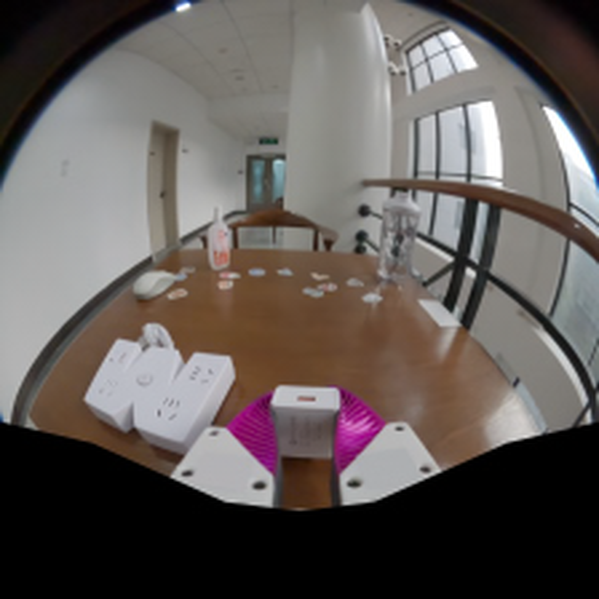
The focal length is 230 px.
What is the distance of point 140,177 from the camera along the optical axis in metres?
2.156

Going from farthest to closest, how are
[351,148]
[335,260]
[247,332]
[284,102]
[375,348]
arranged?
1. [284,102]
2. [351,148]
3. [335,260]
4. [247,332]
5. [375,348]

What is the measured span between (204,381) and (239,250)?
55.3 cm

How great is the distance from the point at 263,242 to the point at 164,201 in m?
1.937

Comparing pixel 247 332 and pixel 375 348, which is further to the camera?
pixel 247 332

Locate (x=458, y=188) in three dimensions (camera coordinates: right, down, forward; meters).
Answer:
(0.441, -0.307, 0.481)

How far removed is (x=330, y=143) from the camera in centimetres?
134.5

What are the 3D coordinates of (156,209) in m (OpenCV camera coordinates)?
(-2.245, -1.390, 2.956)

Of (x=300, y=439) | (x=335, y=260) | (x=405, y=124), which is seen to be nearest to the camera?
(x=300, y=439)

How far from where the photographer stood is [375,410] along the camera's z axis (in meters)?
0.214

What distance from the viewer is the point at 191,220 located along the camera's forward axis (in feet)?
13.010

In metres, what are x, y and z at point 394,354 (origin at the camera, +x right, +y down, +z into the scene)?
(0.129, 0.076, 0.295)

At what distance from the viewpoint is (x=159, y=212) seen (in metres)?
3.046

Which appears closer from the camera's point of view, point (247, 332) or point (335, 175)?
point (247, 332)

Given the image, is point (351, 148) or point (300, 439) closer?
point (300, 439)

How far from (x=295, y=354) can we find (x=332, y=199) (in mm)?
1436

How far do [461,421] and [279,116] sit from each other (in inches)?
239.26

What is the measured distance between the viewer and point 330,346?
31.0 cm

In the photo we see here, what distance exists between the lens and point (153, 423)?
0.467 ft

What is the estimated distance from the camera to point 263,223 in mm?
1190

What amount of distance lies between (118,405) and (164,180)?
13.431 ft

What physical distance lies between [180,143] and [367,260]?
4066 millimetres

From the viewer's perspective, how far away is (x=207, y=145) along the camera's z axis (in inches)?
160.14
